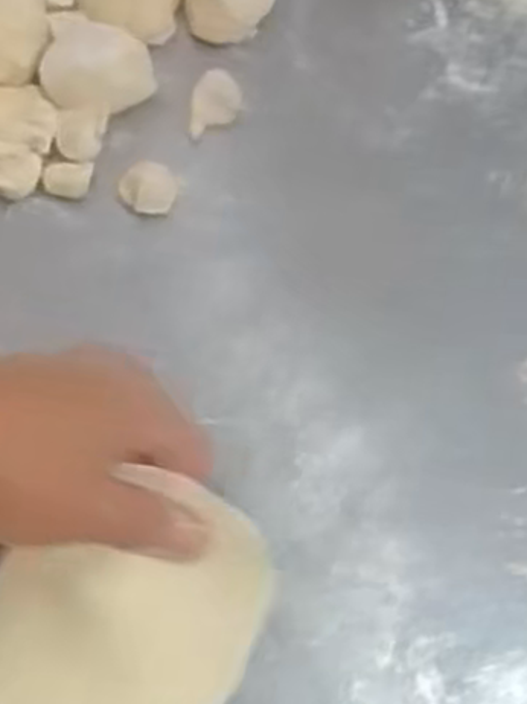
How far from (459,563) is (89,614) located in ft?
0.461

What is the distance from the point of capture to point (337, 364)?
0.472 meters

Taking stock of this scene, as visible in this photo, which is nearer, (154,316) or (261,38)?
(154,316)

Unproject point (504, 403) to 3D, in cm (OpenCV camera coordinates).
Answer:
(9.9, 2.1, 46.5)

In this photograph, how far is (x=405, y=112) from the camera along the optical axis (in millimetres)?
519

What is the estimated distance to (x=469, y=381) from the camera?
46.8 centimetres

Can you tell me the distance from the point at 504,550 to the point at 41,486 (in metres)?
0.185

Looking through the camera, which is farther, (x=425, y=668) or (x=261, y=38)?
(x=261, y=38)

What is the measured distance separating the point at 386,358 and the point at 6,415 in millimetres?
174

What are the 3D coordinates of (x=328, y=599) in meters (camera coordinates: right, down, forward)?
(0.025, 0.093, 0.432)

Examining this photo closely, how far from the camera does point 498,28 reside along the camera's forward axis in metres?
0.538

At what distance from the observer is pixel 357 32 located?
1.758 ft

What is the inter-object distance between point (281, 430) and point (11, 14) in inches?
8.97

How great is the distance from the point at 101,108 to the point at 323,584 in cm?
22.6

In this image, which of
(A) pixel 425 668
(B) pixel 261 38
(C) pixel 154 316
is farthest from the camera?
(B) pixel 261 38

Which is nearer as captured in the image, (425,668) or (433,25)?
(425,668)

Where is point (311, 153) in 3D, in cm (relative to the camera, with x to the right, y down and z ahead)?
(2.2, -9.0, 51.5)

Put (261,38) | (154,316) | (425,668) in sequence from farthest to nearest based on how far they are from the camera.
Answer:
(261,38), (154,316), (425,668)

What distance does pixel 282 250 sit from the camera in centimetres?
49.7

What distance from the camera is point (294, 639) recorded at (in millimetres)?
427

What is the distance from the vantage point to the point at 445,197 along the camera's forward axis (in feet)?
1.655

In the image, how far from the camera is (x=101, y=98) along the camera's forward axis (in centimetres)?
50.1

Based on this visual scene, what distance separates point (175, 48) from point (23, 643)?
0.275m
